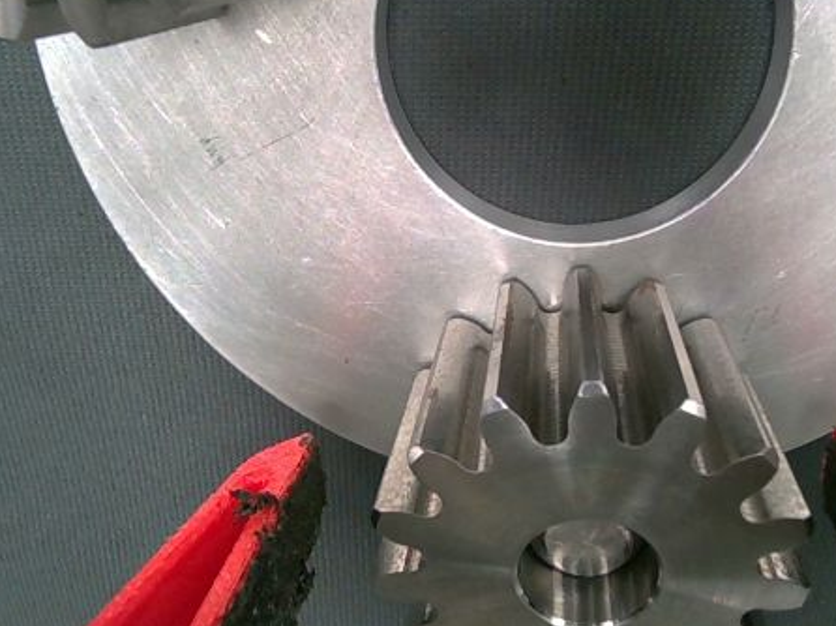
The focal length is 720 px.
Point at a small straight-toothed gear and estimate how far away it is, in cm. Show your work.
Position in the image: (597, 518)
Endpoints: (392, 597), (761, 412)
Span in the image = √((761 - 392)² + (597 - 412)²) = 413 px
Actual span ≈ 4.7 cm
Distance = focal length × actual span / span in the image = 720 × 4.7 / 413 = 8.2 cm
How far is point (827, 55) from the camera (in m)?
0.086
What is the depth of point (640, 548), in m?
0.087
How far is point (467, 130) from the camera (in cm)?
9.5
